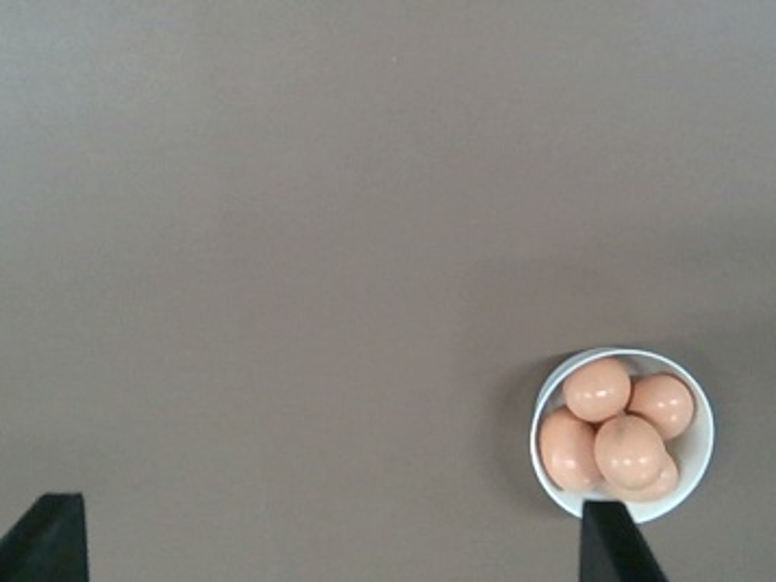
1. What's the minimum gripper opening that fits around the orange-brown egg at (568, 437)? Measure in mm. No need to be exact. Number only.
34
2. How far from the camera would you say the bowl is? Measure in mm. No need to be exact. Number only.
536
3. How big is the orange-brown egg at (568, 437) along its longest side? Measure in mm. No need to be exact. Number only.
51
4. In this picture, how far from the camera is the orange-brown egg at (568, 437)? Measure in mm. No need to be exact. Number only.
533
